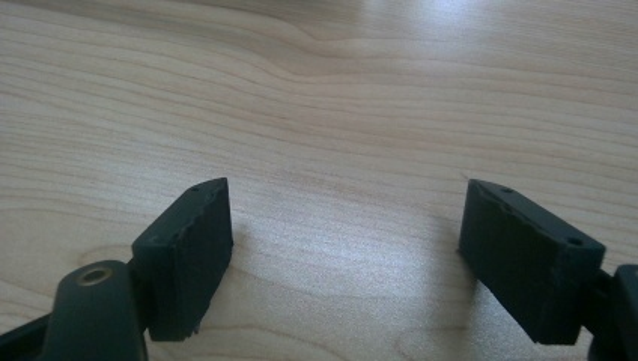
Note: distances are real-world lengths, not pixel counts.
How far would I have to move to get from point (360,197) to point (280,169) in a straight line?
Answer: 0.031 m
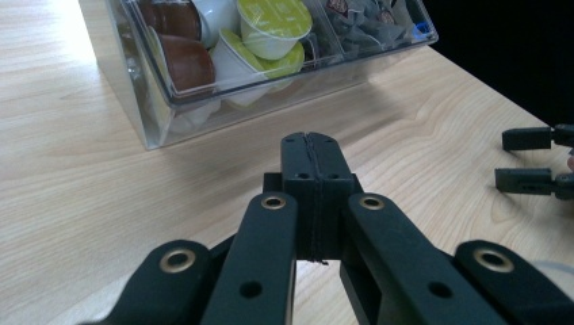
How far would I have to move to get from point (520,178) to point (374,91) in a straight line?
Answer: 0.166 m
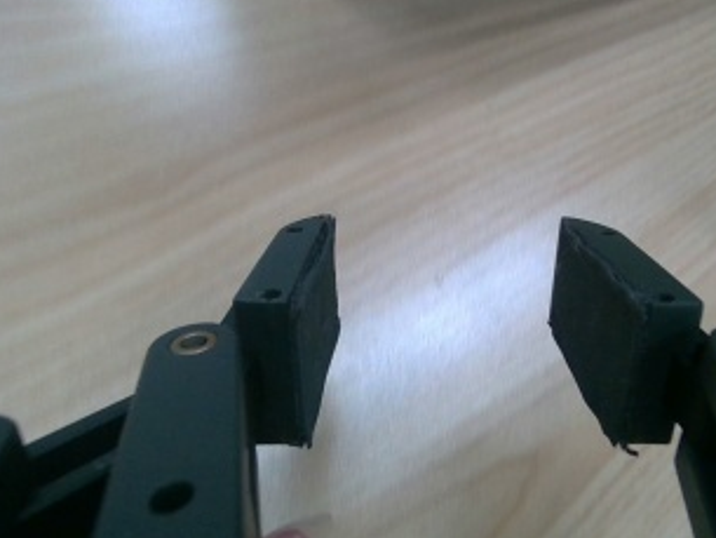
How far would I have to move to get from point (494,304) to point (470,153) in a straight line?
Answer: 0.061 m
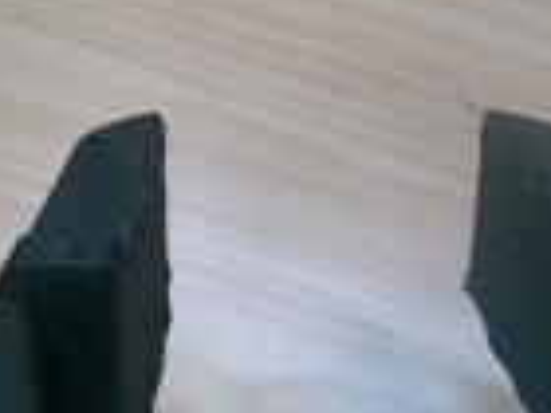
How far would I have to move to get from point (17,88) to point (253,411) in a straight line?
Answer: 0.094 m
